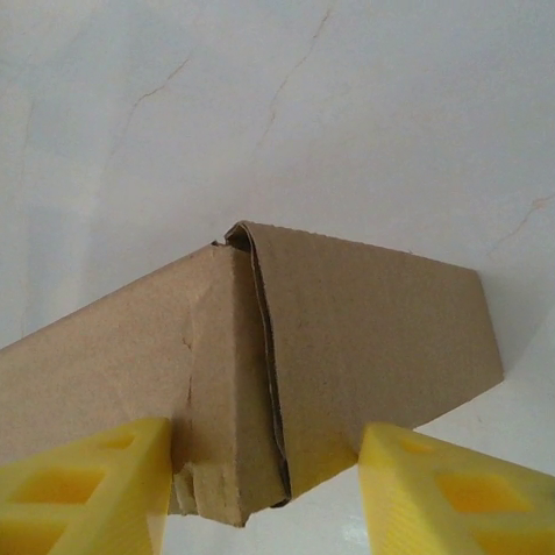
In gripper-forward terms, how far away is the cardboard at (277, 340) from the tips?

0.8 cm

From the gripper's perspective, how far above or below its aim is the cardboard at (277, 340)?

up by 2.0 cm

